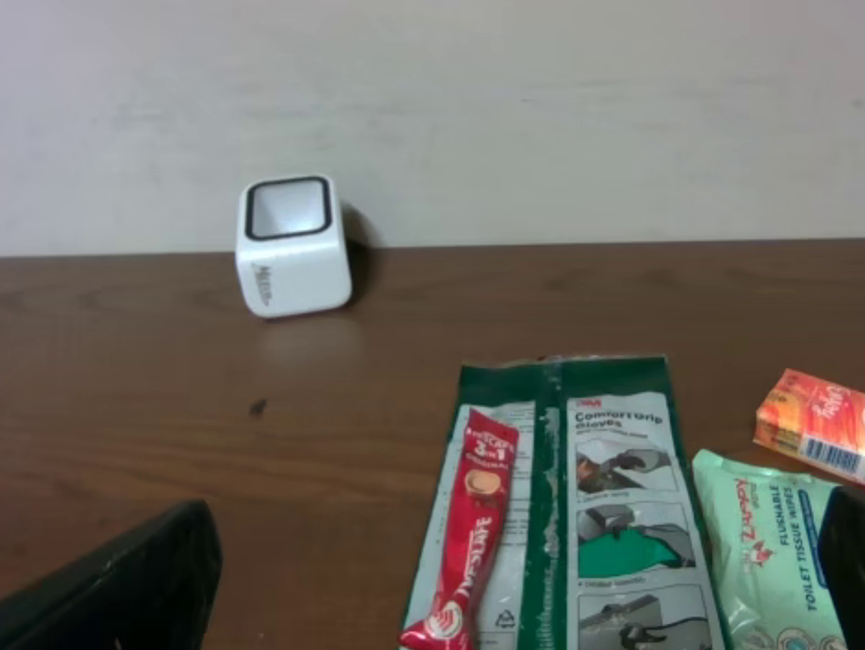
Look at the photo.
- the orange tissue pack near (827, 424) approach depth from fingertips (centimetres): 20.4
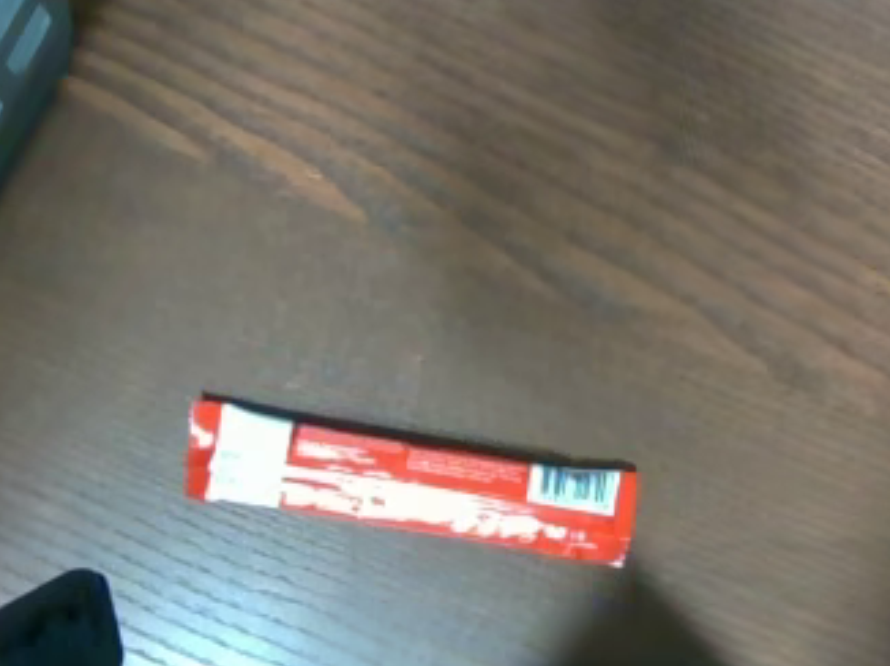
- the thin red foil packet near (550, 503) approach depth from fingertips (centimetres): 18.6
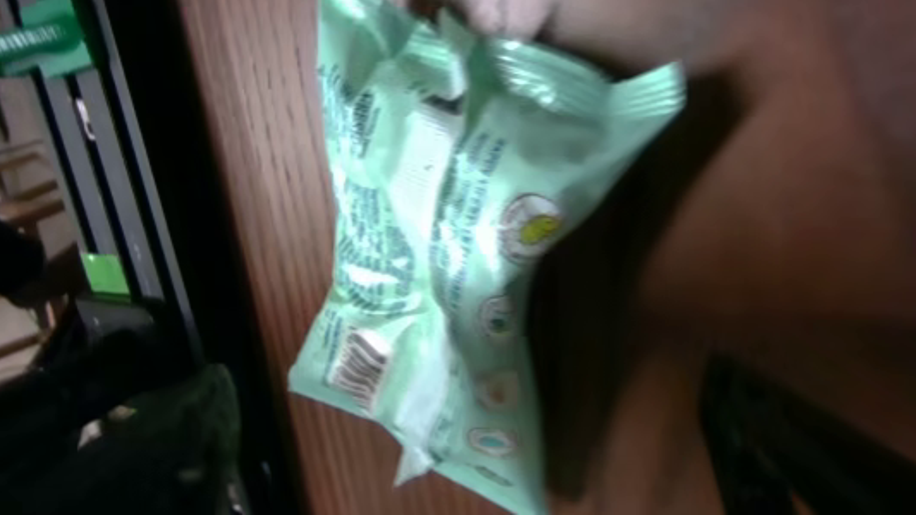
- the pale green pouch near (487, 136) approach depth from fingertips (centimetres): 2.4
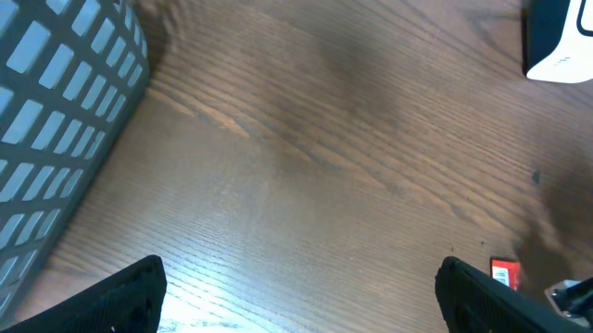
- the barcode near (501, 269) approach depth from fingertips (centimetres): 18.4
